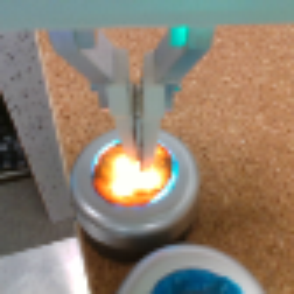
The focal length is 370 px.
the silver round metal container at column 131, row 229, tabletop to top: 4 cm
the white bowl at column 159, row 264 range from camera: 15 cm
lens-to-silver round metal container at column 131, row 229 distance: 17 cm
